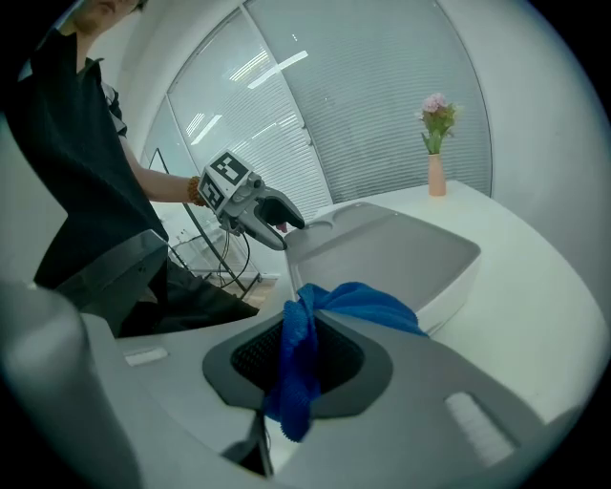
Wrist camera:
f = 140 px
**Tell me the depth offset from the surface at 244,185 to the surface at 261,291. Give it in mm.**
1273 mm

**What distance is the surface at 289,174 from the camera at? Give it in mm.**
882 mm

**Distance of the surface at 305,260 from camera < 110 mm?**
No

